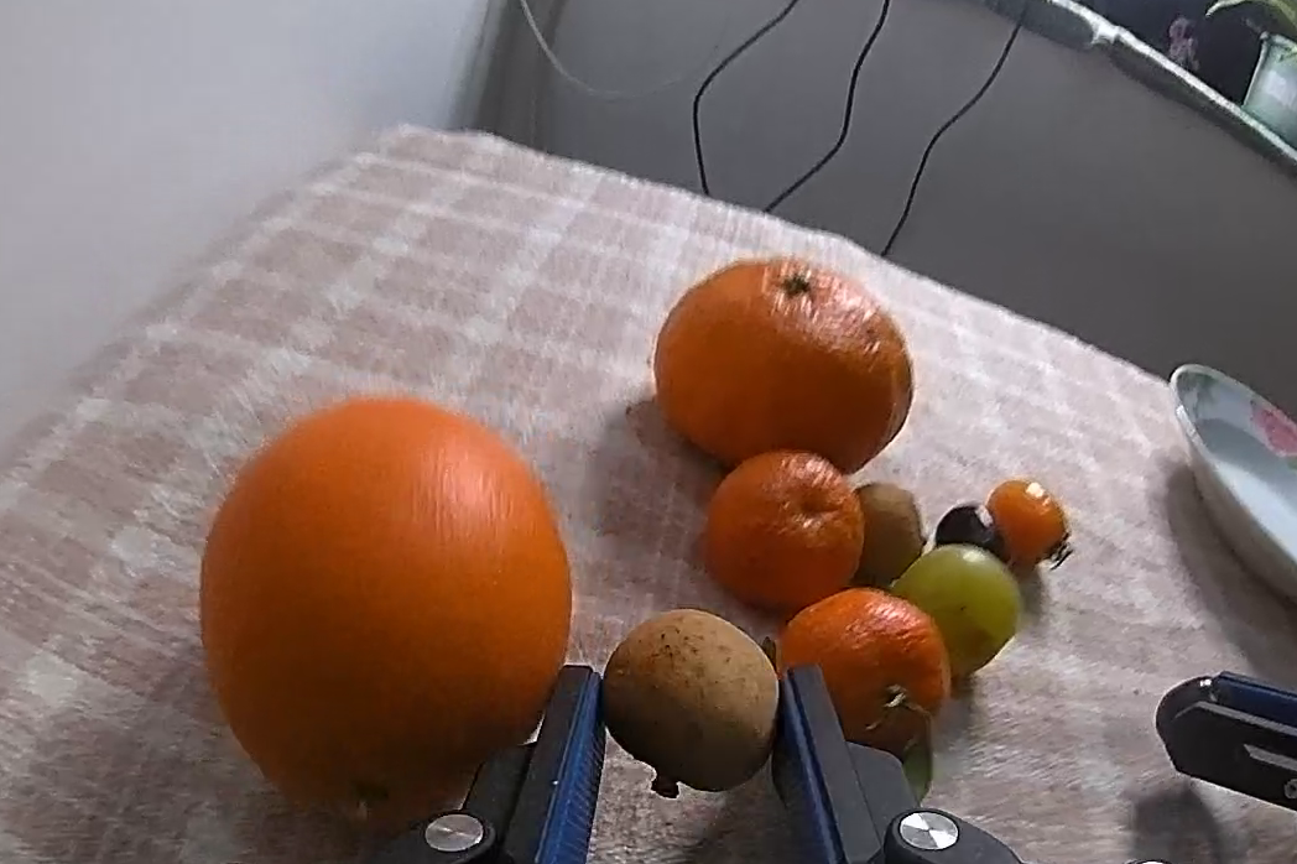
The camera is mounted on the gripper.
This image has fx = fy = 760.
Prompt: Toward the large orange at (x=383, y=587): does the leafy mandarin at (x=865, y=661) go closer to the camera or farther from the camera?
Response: Closer

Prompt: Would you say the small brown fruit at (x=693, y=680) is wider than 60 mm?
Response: No

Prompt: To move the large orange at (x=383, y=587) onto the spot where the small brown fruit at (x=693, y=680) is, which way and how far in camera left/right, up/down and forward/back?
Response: Right: 40 mm / down: 14 mm / forward: 14 mm

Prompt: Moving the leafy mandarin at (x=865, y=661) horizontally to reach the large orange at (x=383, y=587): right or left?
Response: Left

